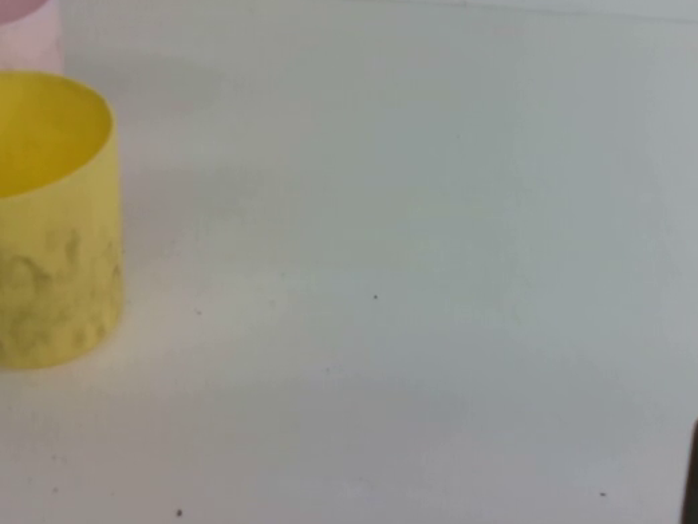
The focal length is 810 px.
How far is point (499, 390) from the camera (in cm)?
31.0
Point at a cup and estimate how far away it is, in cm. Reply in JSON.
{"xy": [60, 219], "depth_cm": 25.0}
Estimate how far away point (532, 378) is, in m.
0.316
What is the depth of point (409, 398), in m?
0.303
